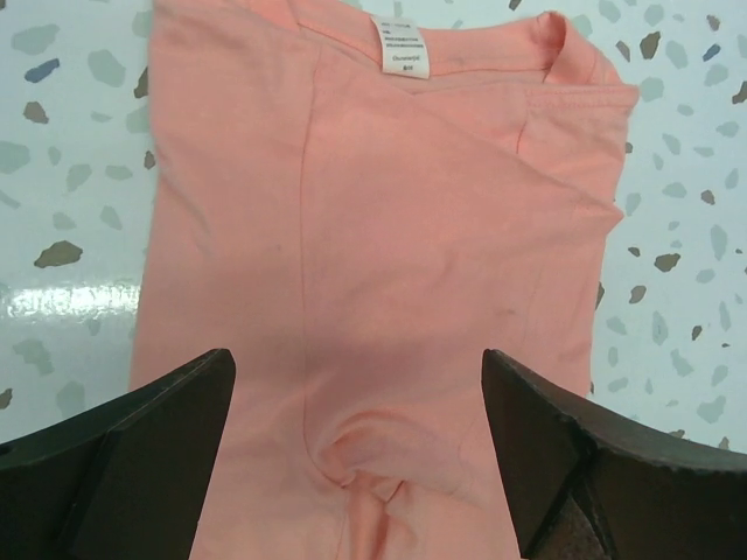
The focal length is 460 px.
**Question:** Give the white care label's coordinates in the camera frame, in cm, with axes x forward, y left, z up.
**Answer:** (24.3, -1.2, 12.8)

